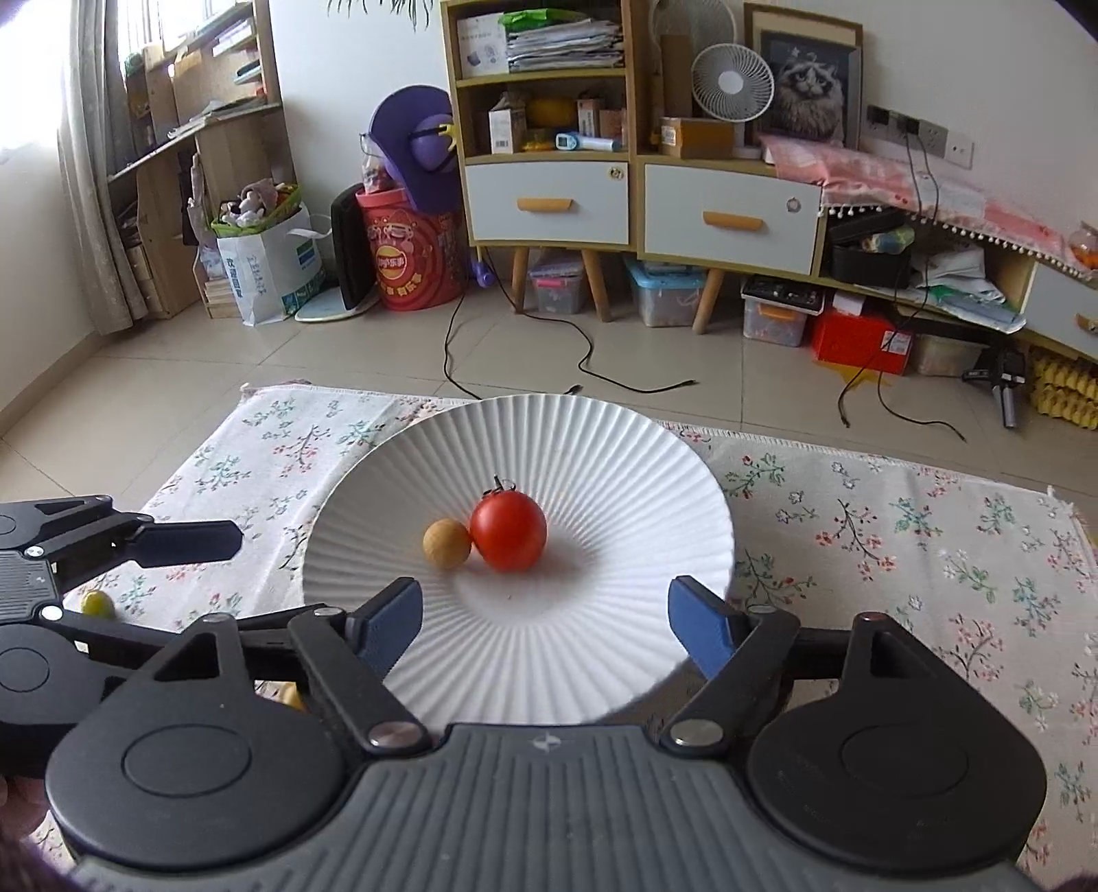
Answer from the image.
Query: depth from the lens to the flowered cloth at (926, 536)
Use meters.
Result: The depth is 0.258 m.
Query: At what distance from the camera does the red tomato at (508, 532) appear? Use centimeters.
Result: The camera is 24.9 cm from the red tomato at (508, 532).
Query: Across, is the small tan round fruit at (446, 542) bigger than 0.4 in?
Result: Yes
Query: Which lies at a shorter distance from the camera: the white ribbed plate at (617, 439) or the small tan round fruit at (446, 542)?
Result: Pretty sure it's the small tan round fruit.
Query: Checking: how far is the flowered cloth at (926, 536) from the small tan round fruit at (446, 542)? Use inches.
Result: Around 11.6 in.
